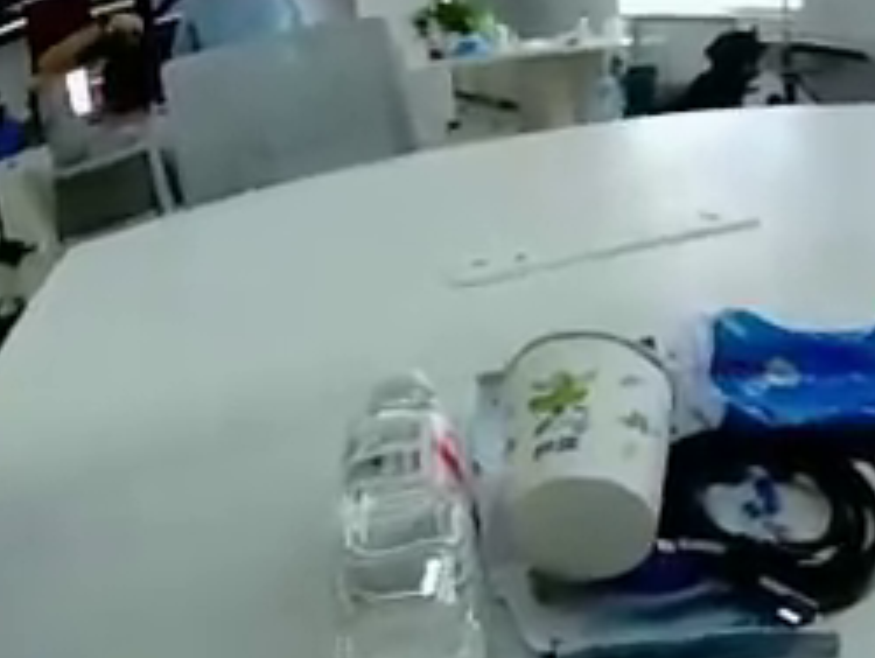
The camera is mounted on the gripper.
Q: I need the length of the white paper cup at [586, 393]. In centimetres, please. No need to be exact. Tell me briefly.
A: 10 cm or so.
Q: Teleop here, how wide is the white paper cup at [586, 393] so I can set the jaws, in centimetres? No need to be exact. Tell me briefly.
A: Close to 6 cm.
